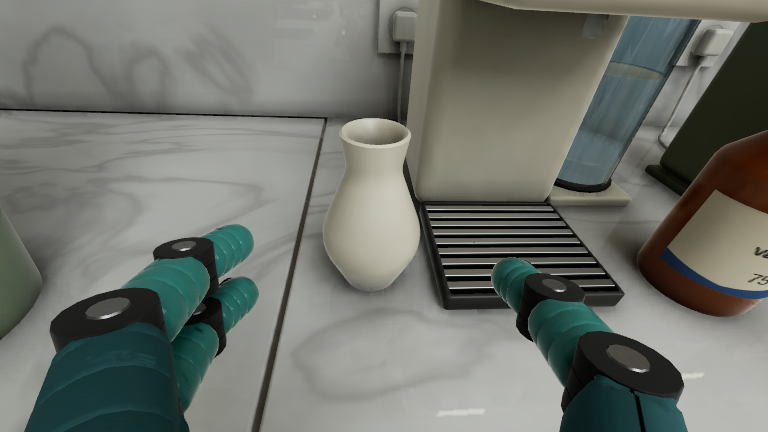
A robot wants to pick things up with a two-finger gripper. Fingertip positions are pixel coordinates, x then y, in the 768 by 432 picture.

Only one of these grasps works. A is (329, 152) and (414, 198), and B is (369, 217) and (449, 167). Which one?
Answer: A

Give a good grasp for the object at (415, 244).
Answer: [[323, 177], [423, 181]]

